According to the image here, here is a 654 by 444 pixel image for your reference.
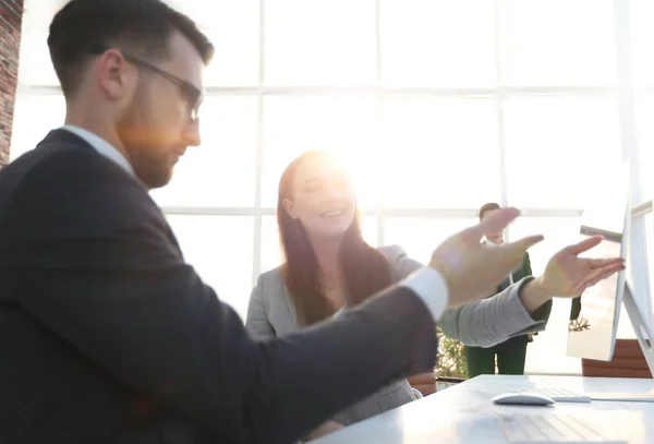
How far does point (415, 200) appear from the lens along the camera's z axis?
218 inches

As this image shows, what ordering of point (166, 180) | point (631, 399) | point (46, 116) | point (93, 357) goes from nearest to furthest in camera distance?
1. point (93, 357)
2. point (166, 180)
3. point (631, 399)
4. point (46, 116)

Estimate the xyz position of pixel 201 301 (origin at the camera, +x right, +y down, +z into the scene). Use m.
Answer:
(-0.12, 0.08, 0.53)

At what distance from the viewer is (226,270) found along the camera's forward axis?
216 inches

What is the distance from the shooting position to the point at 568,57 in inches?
223

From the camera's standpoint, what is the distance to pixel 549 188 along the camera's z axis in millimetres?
5461

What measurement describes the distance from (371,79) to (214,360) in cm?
546

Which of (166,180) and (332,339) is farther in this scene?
(166,180)

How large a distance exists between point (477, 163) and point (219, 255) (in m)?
2.71

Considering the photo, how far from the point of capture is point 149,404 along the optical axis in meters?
0.57

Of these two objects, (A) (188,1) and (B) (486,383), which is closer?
(B) (486,383)

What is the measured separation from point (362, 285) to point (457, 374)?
12.1ft

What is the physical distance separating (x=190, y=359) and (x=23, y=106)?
237 inches

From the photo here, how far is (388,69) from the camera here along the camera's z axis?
5738 mm

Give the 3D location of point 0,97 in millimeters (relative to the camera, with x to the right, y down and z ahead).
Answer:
(-2796, -1064, 4812)

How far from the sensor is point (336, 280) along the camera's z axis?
1.86 metres

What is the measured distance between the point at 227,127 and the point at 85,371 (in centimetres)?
530

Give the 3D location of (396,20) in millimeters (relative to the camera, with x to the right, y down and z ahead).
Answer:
(713, -2076, 5785)

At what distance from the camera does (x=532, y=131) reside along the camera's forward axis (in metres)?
5.61

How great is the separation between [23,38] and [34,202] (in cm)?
607

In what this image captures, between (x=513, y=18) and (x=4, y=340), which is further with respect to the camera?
(x=513, y=18)

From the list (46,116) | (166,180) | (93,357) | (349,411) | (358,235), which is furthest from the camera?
(46,116)

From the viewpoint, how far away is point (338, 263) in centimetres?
187
